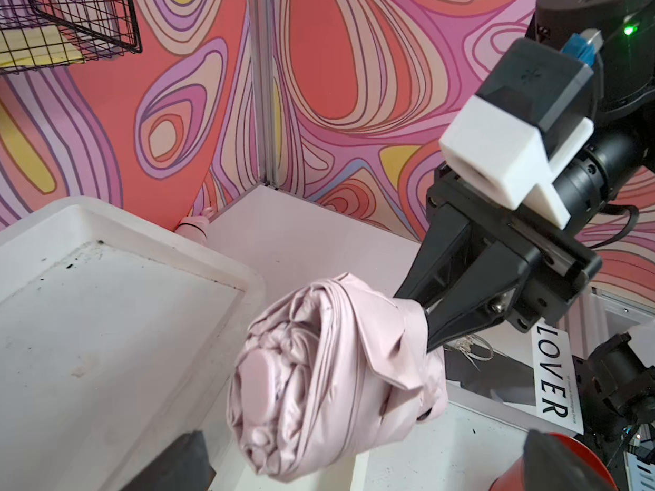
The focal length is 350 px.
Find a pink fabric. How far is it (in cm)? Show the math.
Position in the image: (321, 374)
Edge pixels: (298, 289), (360, 453)
Apparent span = √((360 - 298)² + (453 - 289)²) = 175 px
True span ≈ 6.9 cm
Depth = focal length · true span / apparent span = 350 · 6.9 / 175 = 13.8 cm
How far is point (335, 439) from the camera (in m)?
0.135
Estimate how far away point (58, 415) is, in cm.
21.6
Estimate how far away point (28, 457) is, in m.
0.199
